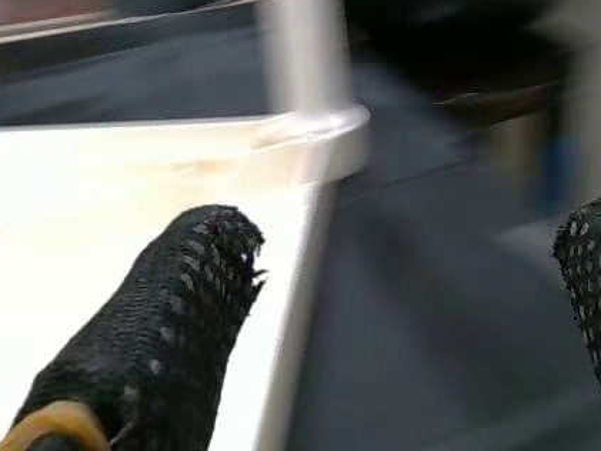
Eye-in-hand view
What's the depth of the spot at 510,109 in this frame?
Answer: Maybe 0.742 m.
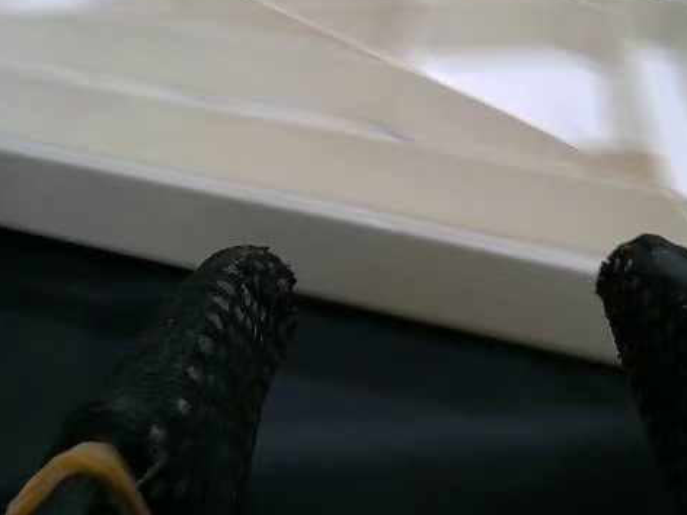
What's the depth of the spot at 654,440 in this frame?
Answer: Maybe 0.075 m.
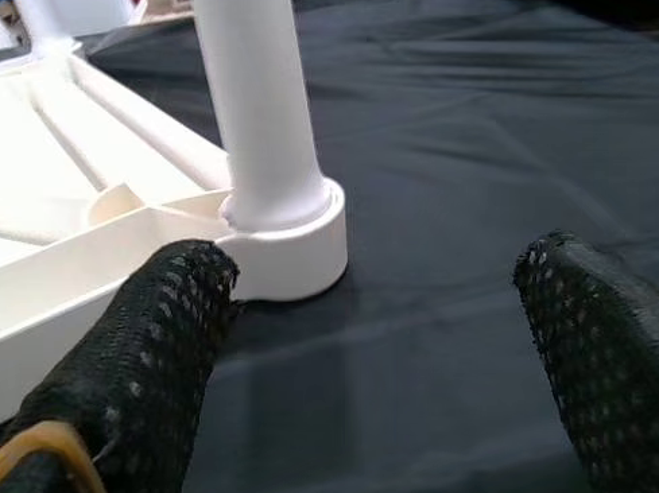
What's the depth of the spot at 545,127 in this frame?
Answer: Maybe 0.354 m.
